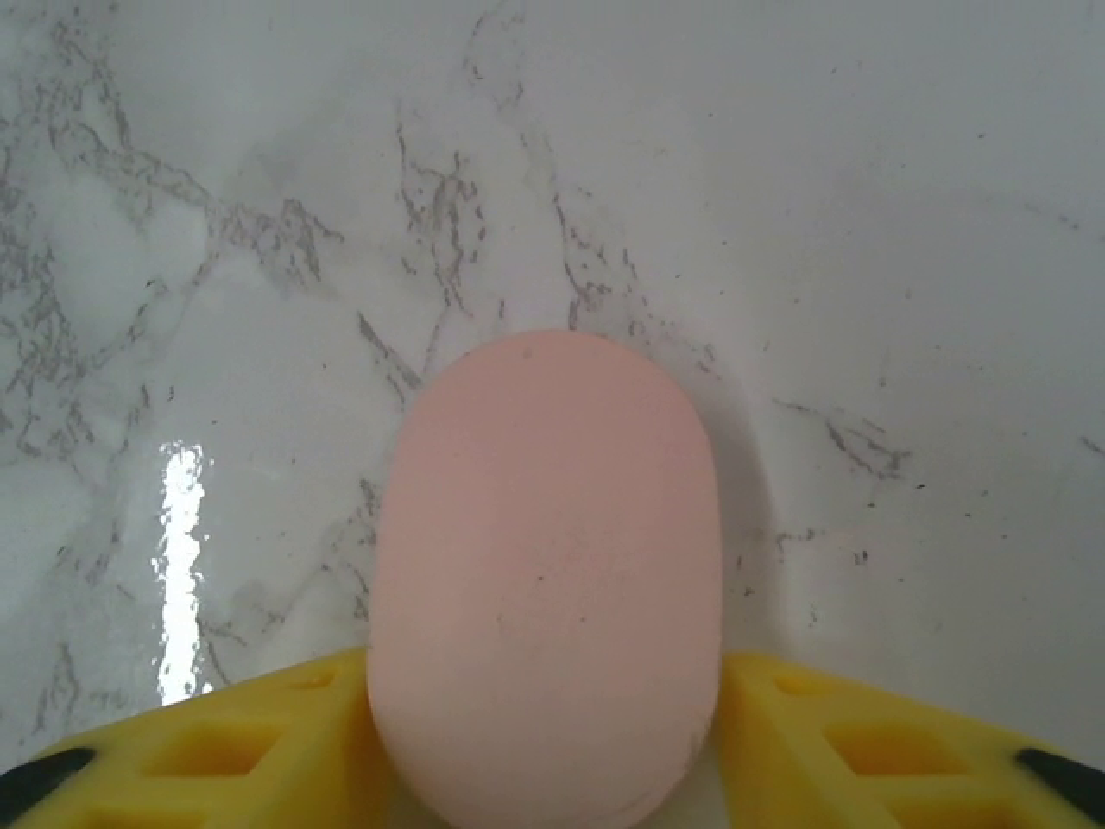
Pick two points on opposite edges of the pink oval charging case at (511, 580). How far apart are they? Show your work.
True span ≈ 4.2 cm
Edges: (375, 580), (720, 580)
Span in pixels = 720 - 375 = 345 px
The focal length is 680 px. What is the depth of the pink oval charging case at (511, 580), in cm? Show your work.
Depth = focal length × true span / span in pixels = 680 × 4.2 / 345 = 8.3 cm
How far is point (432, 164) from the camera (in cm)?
12.4
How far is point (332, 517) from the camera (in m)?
0.104
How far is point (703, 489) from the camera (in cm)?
8.5
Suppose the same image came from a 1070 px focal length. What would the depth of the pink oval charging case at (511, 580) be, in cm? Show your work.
Depth = focal length × true span / span in pixels = 1070 × 4.2 / 345 = 13.0 cm
